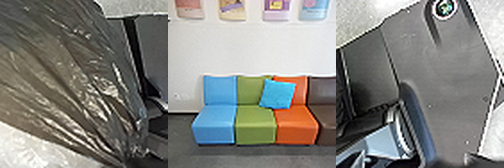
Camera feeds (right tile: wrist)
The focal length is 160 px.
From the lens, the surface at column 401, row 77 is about 42.3 centimetres away.
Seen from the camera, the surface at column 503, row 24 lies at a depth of 63.2 centimetres.
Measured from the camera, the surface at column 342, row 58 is 52.8 centimetres away.
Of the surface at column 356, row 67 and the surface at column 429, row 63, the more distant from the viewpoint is the surface at column 356, row 67.
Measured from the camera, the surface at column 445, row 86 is 40.0 centimetres away.
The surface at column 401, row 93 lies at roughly 40.0 centimetres from the camera.
